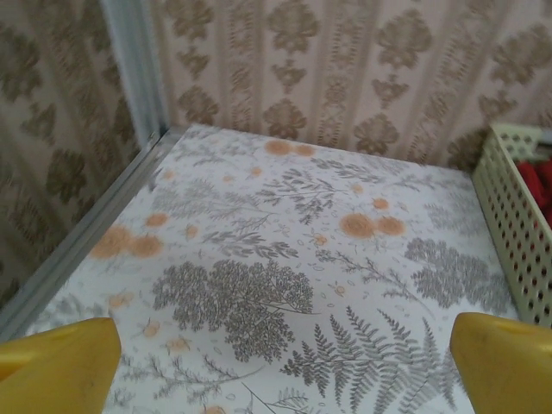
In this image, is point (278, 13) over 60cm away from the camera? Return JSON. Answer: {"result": false}
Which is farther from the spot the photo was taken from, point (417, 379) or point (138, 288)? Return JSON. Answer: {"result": "point (138, 288)"}
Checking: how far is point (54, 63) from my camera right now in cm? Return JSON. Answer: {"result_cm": 36.3}
